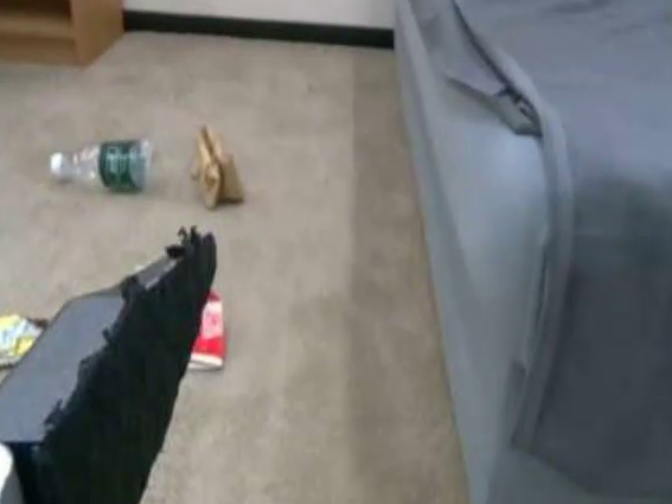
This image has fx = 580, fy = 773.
nearest pick (pixel [280, 439], pixel [304, 189]) = pixel [280, 439]
nearest pick (pixel [421, 186], pixel [78, 4]) = pixel [421, 186]
nearest pick (pixel [115, 458], pixel [109, 157]) = pixel [115, 458]
pixel [95, 91] depth (from camera) (centimetres) = 141.9
pixel [109, 157] to pixel [304, 189] dist (centimetres) = 32.6
